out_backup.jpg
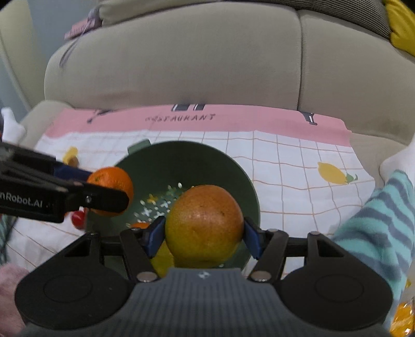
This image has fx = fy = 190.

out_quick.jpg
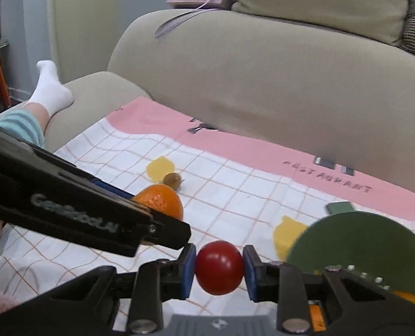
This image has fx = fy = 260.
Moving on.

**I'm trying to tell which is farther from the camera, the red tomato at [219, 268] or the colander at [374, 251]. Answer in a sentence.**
The colander is the farther one.

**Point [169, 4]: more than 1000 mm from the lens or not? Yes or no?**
No

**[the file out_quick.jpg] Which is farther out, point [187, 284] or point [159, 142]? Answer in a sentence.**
It's point [159, 142].

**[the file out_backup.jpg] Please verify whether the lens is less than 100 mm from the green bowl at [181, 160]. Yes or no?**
No

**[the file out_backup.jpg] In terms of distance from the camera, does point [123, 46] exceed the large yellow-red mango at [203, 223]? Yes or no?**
Yes

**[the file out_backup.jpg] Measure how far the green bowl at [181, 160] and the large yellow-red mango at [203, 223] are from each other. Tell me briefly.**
About 160 mm apart.

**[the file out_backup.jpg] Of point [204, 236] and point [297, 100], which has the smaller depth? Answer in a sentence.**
Point [204, 236] is the nearer one.

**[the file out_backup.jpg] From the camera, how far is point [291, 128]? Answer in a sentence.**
Point [291, 128] sits about 359 mm away.

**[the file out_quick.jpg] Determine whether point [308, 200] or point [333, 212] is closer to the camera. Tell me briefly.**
Point [333, 212], I think.

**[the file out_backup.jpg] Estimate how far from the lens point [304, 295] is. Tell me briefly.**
Approximately 43 mm.

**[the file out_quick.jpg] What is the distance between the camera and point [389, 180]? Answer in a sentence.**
Its depth is about 430 mm.

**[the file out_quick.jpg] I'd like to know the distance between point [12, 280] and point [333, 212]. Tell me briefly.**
Best guess: 369 mm.

